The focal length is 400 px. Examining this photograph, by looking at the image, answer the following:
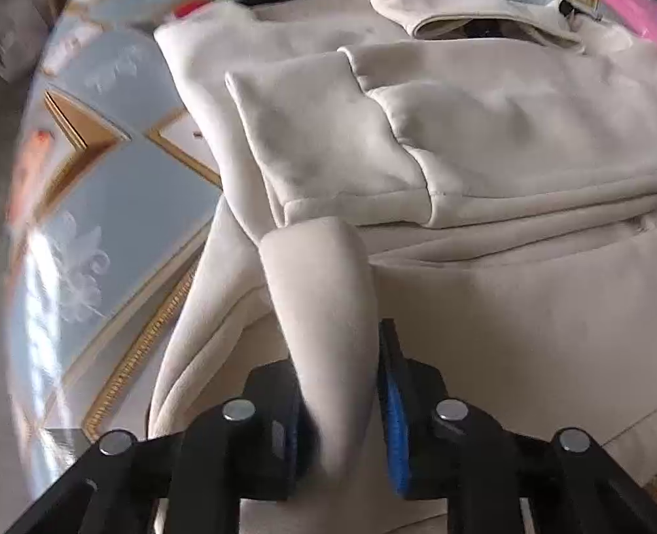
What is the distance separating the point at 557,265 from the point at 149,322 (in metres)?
0.178

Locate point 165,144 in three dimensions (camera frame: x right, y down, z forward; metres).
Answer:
(-0.087, -0.064, 0.194)

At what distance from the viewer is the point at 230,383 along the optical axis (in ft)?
0.428

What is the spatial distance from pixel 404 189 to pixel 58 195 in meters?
0.176

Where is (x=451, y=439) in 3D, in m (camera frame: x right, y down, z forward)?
(0.024, 0.034, 0.072)

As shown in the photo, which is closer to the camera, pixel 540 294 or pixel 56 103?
pixel 540 294

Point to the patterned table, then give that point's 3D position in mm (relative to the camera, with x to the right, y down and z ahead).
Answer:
(108, 216), at (-105, -23, 171)

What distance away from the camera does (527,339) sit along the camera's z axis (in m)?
0.147

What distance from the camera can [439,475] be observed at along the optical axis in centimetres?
6.7

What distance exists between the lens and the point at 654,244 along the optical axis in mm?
173

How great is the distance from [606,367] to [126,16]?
41.3cm

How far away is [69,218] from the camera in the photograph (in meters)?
0.170

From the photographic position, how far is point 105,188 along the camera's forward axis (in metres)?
0.178

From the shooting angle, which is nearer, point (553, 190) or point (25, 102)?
point (553, 190)

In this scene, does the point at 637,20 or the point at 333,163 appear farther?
the point at 637,20

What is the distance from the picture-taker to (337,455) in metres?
0.086

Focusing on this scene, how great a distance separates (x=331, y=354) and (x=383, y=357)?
0.015m

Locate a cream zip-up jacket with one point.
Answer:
[501, 124]

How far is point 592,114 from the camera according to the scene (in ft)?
0.766
